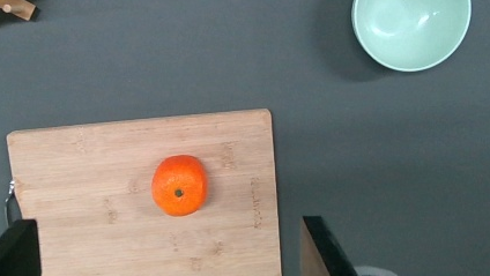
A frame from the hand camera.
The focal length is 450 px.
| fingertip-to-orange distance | 356 millimetres |
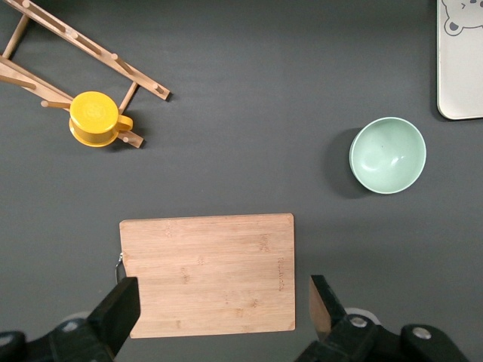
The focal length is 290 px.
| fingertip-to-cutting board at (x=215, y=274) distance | 424 millimetres |
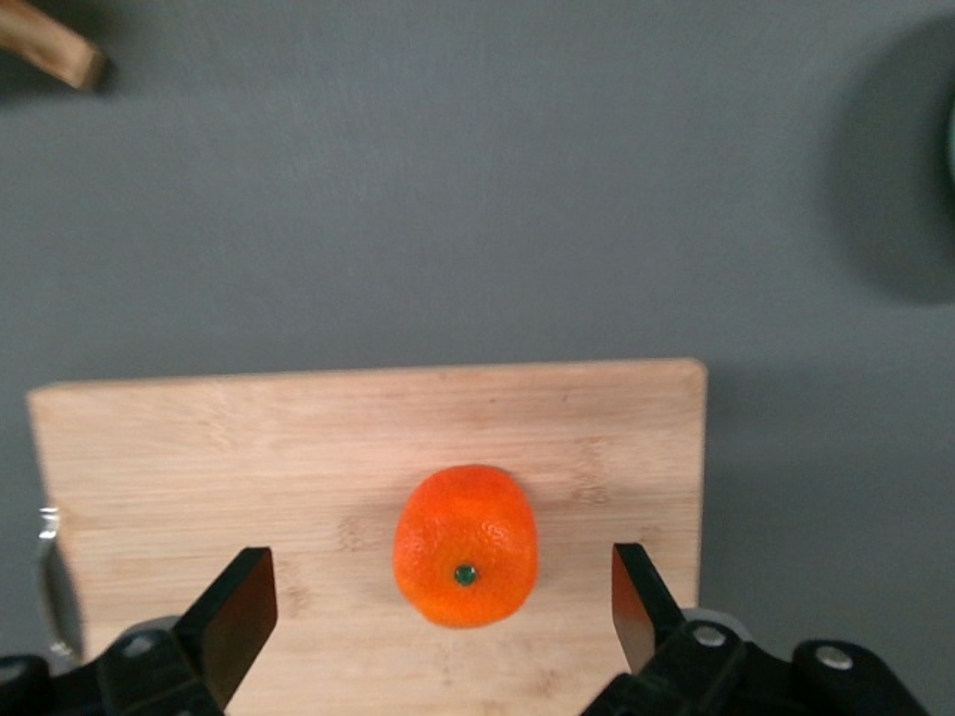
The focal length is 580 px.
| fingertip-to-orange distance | 81 millimetres |
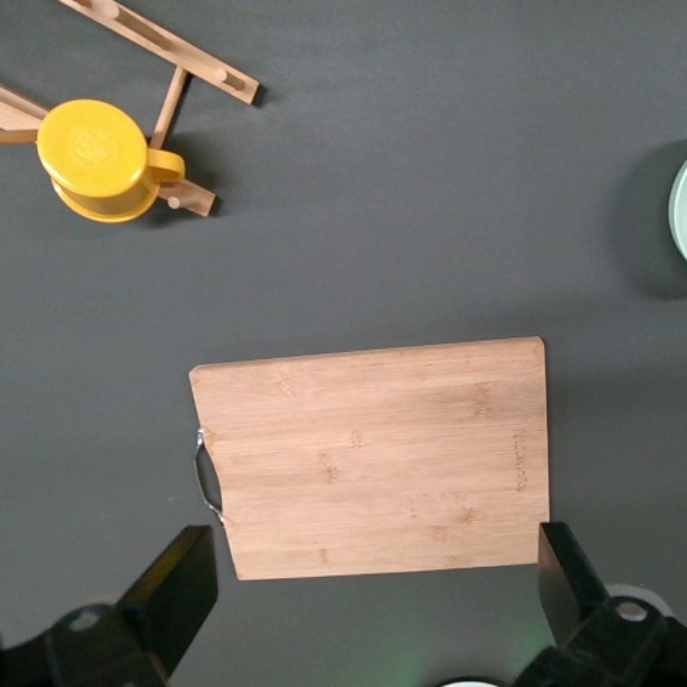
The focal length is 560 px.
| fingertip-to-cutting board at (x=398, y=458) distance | 379 millimetres |
